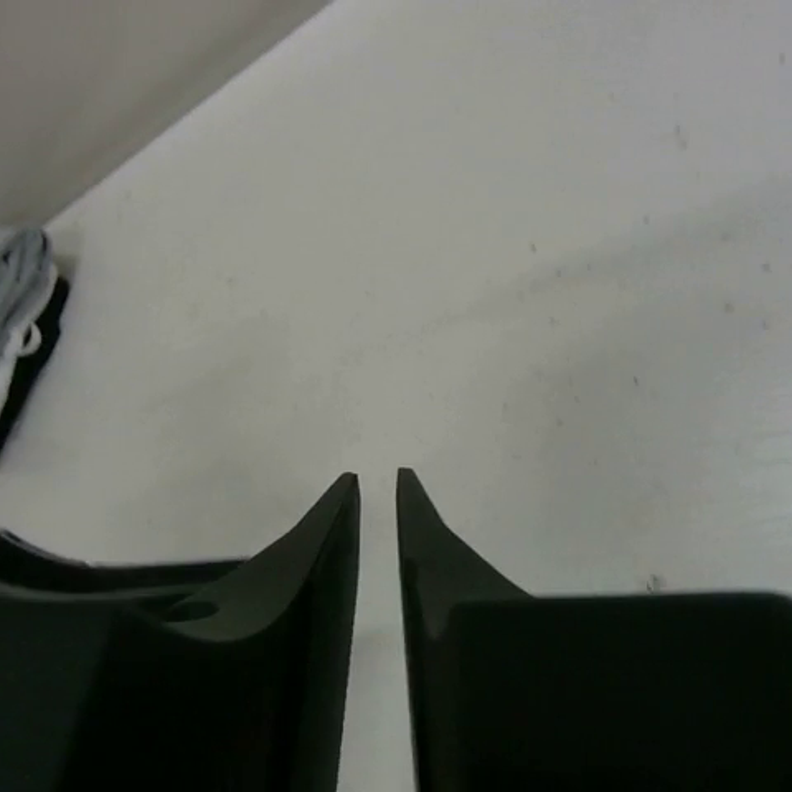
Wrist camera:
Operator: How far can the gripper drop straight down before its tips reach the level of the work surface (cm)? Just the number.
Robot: 13.6
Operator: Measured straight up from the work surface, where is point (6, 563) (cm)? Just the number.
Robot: 13.0
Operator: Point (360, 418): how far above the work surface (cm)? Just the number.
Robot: 0.0
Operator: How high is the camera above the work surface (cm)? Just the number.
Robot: 25.0
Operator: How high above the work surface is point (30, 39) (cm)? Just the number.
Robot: 10.8
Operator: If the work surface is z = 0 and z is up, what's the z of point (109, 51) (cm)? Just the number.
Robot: 6.0
